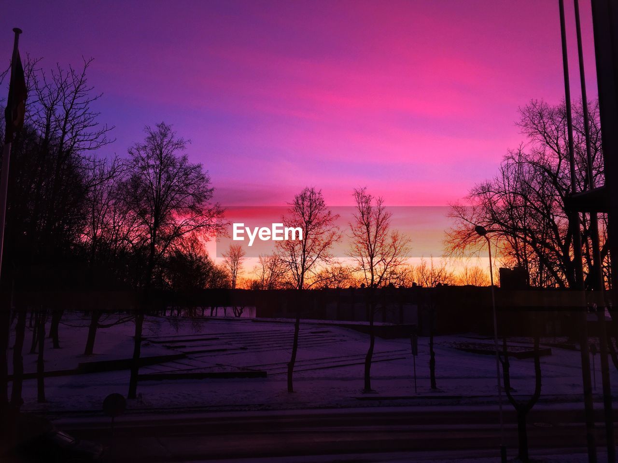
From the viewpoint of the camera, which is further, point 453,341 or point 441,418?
point 453,341

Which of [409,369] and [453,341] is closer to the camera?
[409,369]

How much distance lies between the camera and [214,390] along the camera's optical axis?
25891 millimetres

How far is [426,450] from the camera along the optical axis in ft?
48.3

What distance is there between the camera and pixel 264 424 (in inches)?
729

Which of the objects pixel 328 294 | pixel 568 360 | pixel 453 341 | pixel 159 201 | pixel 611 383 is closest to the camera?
pixel 159 201

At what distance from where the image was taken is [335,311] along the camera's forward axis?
7925cm

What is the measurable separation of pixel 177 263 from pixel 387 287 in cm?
1263

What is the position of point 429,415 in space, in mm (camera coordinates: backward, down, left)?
(-20844, 8134, -5320)

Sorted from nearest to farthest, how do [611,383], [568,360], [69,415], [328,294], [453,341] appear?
[69,415] → [611,383] → [568,360] → [453,341] → [328,294]

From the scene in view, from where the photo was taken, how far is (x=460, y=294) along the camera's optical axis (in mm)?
56906

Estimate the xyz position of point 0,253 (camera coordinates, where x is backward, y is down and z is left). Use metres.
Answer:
(-11.56, 0.54, 7.55)

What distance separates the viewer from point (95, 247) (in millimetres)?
30094

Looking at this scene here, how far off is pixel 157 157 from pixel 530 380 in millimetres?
26986

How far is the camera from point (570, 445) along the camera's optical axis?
1569 centimetres

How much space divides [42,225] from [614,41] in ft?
65.3

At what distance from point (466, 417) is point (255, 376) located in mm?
14275

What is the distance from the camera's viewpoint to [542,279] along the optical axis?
1169 inches

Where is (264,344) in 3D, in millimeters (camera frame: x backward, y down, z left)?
(-45969, 11027, 4303)

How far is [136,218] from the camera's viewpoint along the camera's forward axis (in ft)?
82.5

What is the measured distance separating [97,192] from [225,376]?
48.4 ft

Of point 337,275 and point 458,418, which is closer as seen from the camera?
point 458,418

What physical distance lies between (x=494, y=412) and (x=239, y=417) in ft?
38.1
